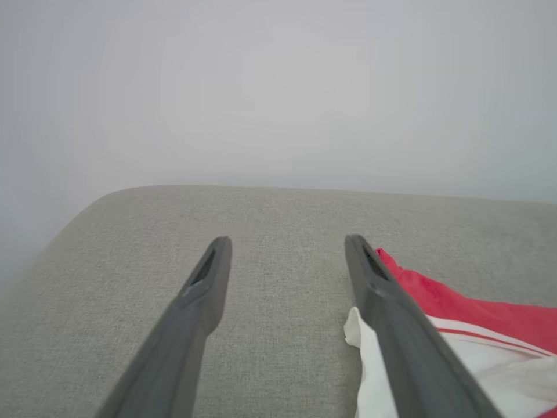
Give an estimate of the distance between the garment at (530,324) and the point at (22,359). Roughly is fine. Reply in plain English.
They're about 42cm apart.

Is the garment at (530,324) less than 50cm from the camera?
Yes.

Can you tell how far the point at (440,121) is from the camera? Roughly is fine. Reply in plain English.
The point at (440,121) sits about 53cm away.

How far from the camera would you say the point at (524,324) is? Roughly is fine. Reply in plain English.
I'd estimate 22cm.

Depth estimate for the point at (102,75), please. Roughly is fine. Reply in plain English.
Depth: 46cm.

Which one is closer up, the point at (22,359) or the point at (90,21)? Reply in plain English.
The point at (22,359) is the nearer one.

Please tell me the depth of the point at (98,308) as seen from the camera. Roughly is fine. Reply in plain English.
Depth: 26cm.

